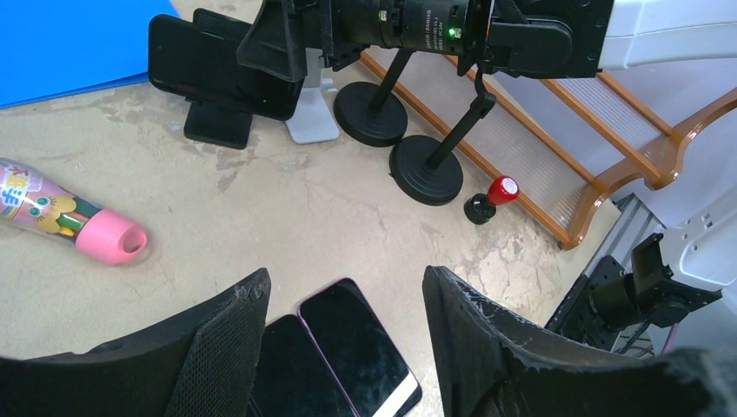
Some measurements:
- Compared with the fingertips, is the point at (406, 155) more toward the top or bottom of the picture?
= top
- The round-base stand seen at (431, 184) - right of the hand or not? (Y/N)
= Y
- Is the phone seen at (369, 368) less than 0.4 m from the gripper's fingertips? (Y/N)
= Y
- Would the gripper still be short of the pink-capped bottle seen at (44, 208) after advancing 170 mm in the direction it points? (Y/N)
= N
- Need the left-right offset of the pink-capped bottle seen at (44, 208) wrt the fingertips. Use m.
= 0.257 to the left
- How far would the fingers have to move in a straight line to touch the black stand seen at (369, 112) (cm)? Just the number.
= 41.4
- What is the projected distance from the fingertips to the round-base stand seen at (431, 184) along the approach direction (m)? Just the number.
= 0.288
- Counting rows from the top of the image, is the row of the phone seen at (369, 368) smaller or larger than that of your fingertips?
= larger
